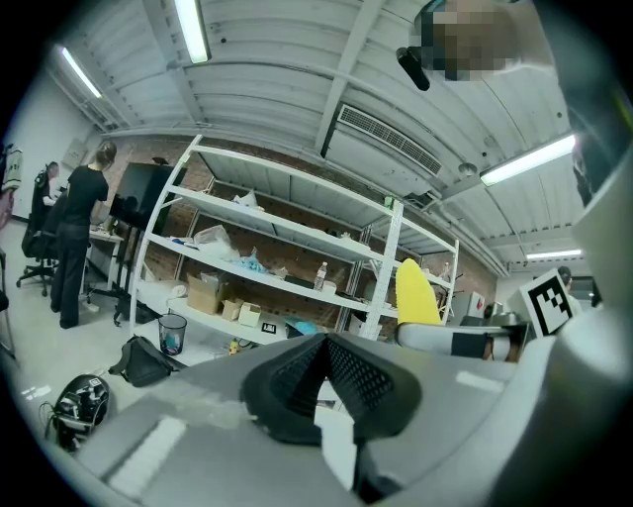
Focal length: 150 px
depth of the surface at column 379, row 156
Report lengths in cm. 133 cm.
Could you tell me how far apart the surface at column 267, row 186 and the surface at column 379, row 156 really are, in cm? 119 cm.
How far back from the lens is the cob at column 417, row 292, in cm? 15 cm.
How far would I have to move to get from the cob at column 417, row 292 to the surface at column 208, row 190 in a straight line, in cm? 199 cm.
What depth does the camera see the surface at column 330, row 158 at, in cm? 158 cm.
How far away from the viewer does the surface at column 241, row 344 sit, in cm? 120 cm.
